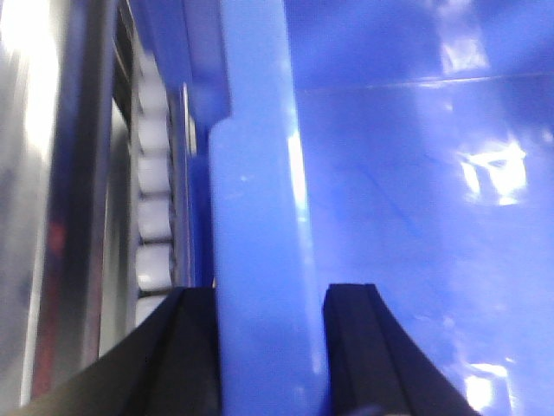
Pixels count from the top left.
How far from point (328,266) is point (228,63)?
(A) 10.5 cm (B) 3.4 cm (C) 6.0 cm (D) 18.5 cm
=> (D)
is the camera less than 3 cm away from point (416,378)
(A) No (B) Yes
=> (A)
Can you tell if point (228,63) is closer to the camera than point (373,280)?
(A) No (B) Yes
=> (B)
